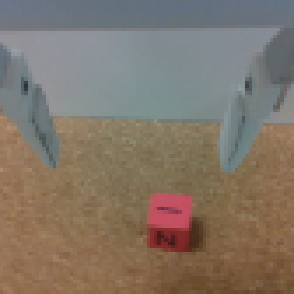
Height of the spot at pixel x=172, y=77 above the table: 5.6 centimeters
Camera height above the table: 29.6 centimeters
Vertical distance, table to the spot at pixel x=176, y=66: 6.9 centimeters
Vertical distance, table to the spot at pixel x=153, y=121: 0.0 centimeters
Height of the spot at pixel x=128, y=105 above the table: 1.8 centimeters
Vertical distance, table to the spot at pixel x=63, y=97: 2.8 centimeters
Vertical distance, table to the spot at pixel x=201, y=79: 5.3 centimeters
